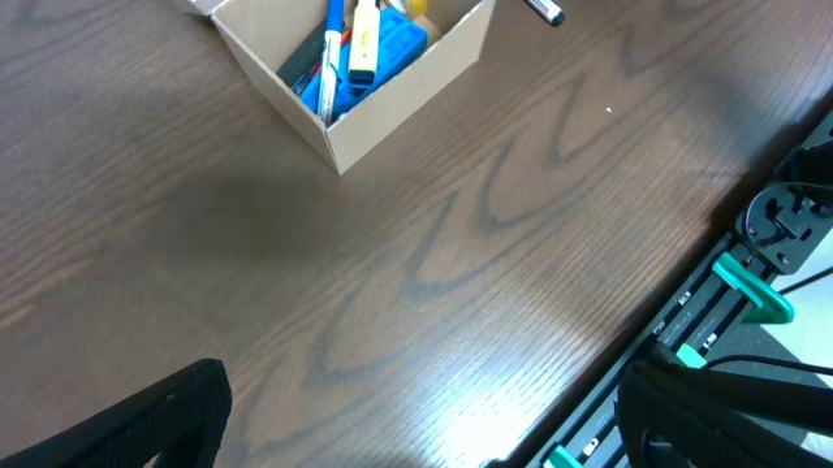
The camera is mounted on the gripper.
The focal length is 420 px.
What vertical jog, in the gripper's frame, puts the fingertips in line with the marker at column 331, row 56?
Move 4.9 centimetres up.
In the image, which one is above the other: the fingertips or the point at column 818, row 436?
In the image, the fingertips are above the point at column 818, row 436.
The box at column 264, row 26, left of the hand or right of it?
Left for the box at column 264, row 26.
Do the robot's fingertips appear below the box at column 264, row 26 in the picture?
Yes.
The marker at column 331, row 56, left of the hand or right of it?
Left for the marker at column 331, row 56.
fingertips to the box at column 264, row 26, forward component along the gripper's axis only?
It's 34.9 centimetres.
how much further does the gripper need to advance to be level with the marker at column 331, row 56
Roughly 34.9 centimetres.
